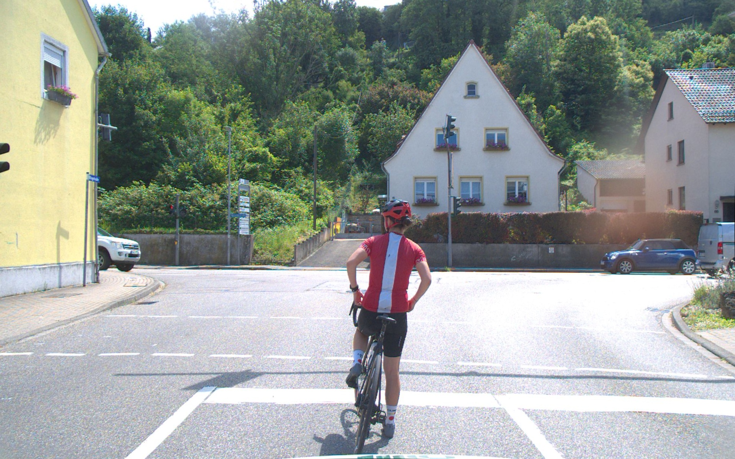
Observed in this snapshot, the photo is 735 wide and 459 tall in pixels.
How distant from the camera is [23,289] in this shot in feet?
44.8

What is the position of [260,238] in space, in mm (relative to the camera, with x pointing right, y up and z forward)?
(-5864, -603, 32227)

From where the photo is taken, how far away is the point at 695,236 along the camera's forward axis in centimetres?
2213

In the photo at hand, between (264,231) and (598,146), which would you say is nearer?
(264,231)

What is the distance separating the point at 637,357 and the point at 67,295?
11.5 meters

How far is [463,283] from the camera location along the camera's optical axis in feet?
57.2

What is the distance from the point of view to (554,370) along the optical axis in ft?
22.2

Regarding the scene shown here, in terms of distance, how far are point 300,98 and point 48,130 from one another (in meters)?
52.9

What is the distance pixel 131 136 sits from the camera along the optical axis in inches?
1583

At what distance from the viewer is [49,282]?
579 inches

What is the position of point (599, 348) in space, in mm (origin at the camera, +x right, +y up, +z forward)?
(2937, -1519, 8045)

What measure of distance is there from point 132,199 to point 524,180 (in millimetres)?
21797

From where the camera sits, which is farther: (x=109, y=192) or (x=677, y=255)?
(x=109, y=192)

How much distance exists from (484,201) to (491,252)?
19.8ft

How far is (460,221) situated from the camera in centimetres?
2946

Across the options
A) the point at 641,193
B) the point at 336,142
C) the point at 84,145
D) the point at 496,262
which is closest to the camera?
the point at 84,145

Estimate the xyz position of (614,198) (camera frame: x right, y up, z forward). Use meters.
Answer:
(19.24, 2.09, 49.35)

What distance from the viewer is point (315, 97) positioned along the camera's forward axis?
77.6m

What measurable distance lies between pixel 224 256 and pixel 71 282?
599 inches

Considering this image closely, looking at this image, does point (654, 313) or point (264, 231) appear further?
point (264, 231)

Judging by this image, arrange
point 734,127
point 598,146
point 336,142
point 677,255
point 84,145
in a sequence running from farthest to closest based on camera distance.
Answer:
point 598,146
point 336,142
point 734,127
point 677,255
point 84,145

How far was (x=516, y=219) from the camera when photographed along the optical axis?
1160 inches

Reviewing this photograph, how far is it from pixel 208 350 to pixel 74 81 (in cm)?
1100
